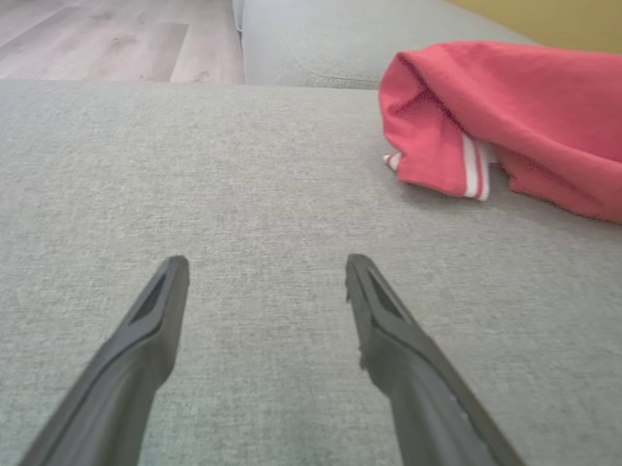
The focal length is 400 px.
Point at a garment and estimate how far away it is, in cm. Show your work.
Location: (616, 139)
Edges: (567, 208), (594, 52)
Apparent span = sqrt((594 - 567)**2 + (208 - 52)**2) = 158 px
True span ~ 8.6 cm
Distance from the camera = focal length * true span / apparent span = 400 * 8.6 / 158 = 21.8 cm
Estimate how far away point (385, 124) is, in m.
0.221
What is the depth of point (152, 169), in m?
0.224
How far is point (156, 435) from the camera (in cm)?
12.1
